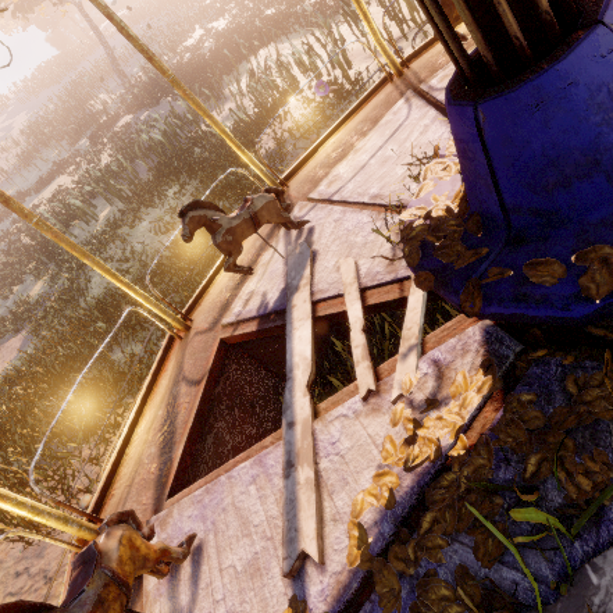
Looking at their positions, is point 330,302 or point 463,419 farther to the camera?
point 330,302

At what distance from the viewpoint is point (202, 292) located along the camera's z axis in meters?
4.88

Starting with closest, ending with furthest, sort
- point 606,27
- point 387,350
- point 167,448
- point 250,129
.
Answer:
point 606,27, point 167,448, point 387,350, point 250,129

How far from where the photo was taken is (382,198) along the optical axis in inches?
146

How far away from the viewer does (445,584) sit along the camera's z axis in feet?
5.46

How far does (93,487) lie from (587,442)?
6080 millimetres

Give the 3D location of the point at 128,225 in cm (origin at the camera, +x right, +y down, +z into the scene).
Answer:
(-500, -232, 1252)

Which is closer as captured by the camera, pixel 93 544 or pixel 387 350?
pixel 93 544

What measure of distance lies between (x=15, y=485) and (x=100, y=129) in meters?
26.0

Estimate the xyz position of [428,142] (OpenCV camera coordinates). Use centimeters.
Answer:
(106, -143, 373)

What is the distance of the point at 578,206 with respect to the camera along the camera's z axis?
4.96ft

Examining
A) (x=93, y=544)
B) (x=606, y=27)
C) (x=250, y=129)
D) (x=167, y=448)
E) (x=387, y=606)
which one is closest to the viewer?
(x=606, y=27)

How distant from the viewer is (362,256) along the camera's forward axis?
11.1ft

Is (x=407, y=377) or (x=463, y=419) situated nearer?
(x=463, y=419)

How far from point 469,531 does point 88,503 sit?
168 inches

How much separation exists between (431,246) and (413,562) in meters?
1.29

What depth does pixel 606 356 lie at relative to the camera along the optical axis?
67.7 inches

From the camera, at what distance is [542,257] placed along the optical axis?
5.11ft

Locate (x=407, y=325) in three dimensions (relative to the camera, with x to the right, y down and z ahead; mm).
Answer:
(591, 103, 2581)

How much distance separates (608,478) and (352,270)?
2.07 m

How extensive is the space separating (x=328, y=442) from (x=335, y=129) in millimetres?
3977

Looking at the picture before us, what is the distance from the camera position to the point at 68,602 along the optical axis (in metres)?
2.05

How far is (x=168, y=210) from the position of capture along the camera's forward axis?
1255 cm
